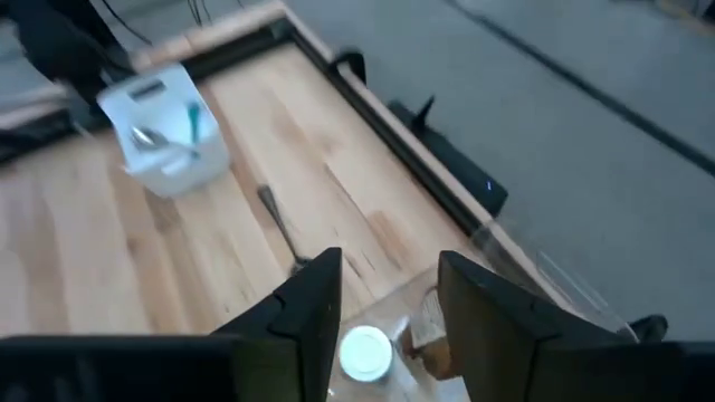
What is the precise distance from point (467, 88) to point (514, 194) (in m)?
0.68

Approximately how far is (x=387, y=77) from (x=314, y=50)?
137.2 cm

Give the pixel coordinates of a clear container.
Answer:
[536, 262]

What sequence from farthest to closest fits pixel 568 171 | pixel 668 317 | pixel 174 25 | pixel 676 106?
pixel 174 25 → pixel 676 106 → pixel 568 171 → pixel 668 317

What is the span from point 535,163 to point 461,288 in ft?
5.65

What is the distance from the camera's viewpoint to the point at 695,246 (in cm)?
135.1

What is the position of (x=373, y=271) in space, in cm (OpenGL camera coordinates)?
(1.9, -8.7, -46.3)

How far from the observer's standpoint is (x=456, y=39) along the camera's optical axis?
2.13 meters

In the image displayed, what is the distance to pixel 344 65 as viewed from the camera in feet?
2.15

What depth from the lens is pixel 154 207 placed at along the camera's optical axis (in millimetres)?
545

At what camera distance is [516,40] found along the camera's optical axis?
2.09m

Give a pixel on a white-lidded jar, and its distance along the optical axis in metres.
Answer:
[363,352], 0.308 metres

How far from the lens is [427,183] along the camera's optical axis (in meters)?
0.52

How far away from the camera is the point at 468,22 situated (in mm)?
2211

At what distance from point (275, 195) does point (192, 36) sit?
48.4 cm

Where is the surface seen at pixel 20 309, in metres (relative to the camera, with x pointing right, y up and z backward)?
(-0.442, -0.139, -0.471)

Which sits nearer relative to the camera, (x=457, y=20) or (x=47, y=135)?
(x=47, y=135)

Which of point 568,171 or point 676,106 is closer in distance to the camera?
point 568,171

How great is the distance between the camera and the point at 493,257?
1.479ft
